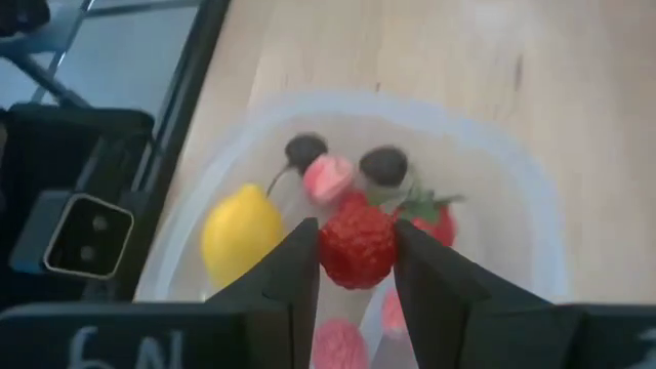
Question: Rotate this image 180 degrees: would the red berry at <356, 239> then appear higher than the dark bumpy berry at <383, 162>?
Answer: yes

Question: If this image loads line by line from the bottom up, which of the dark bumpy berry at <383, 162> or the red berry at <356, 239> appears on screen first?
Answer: the red berry

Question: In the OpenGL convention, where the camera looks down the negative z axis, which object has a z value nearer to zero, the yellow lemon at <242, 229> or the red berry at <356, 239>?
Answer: the red berry

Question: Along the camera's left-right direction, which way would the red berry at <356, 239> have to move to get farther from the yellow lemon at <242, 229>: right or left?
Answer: right

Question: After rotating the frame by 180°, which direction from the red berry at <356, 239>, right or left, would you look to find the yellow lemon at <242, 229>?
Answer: right

